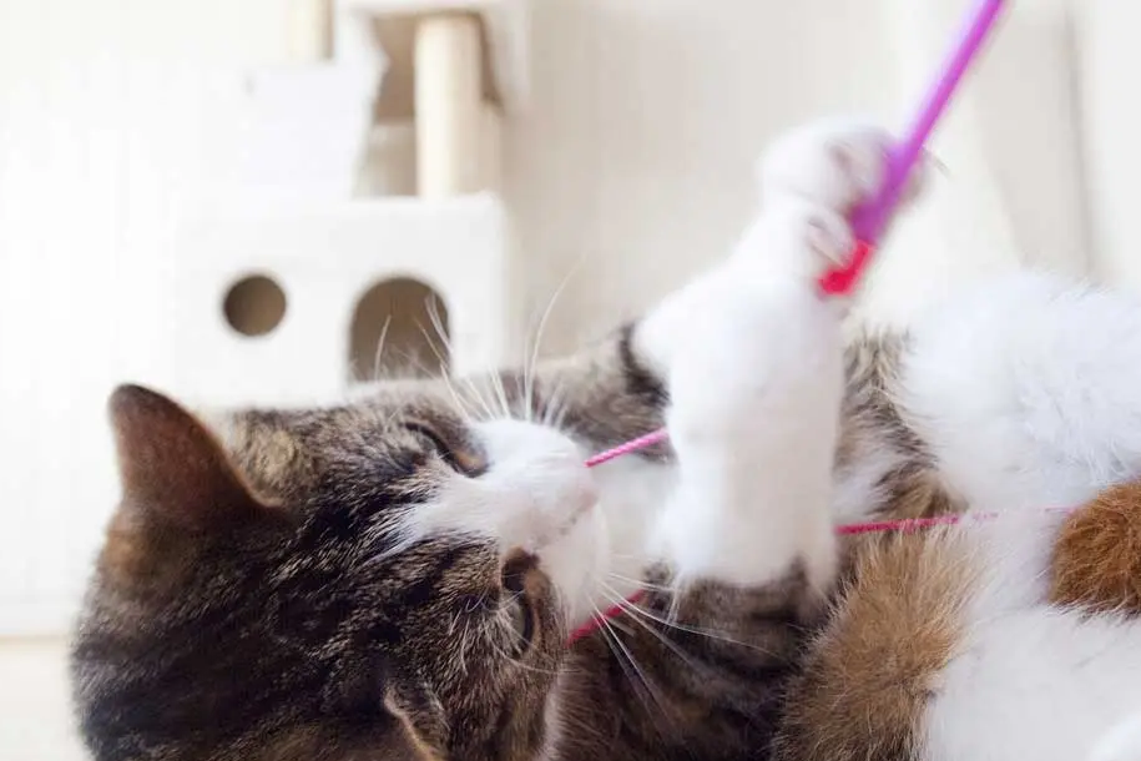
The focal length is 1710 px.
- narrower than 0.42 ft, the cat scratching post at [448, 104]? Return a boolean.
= True
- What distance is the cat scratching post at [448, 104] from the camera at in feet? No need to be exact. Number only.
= 7
